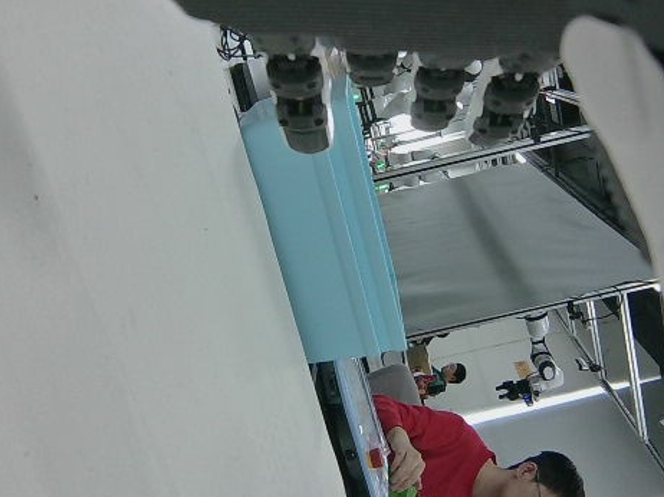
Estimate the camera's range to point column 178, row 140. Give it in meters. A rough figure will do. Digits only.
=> 0.52
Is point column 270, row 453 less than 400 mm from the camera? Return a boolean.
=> False
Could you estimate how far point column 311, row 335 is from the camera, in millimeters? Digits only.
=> 811
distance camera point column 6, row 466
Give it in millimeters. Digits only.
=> 250
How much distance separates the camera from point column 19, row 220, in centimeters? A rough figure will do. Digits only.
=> 29
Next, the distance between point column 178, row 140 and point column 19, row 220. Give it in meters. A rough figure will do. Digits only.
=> 0.24
